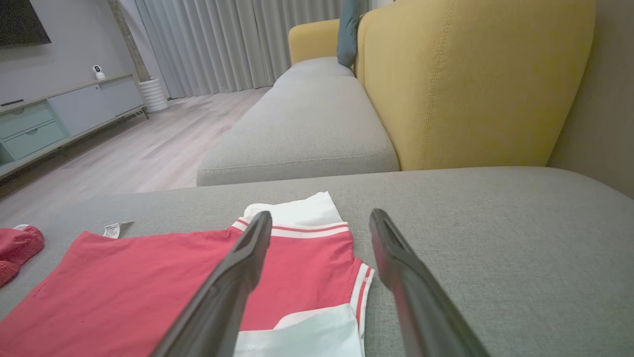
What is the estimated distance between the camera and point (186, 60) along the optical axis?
3431 mm

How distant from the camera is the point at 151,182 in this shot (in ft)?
4.548

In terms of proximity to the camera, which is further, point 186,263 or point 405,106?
point 405,106

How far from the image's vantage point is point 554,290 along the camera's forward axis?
0.728 ft

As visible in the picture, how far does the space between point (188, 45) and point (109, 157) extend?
7.665 ft

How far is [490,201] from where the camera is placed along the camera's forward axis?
341 mm

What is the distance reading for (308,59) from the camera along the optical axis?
8.405ft

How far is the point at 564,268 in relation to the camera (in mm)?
239

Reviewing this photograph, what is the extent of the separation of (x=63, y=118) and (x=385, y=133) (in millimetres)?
2557

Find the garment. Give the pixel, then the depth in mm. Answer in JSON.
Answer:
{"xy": [148, 288], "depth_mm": 277}

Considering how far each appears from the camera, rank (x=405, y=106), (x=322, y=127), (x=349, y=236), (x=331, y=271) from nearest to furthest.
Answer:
(x=331, y=271) < (x=349, y=236) < (x=405, y=106) < (x=322, y=127)

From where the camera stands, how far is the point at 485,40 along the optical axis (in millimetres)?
404

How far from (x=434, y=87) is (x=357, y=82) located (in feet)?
3.089

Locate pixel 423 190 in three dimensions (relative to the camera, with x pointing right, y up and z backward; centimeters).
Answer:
(16.5, 1.2, -37.9)

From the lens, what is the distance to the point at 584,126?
448 millimetres

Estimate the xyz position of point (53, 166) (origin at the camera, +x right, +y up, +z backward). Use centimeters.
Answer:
(-213.1, 25.7, -187.6)

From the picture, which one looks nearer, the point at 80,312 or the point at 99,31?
the point at 80,312

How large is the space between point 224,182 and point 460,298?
0.581m
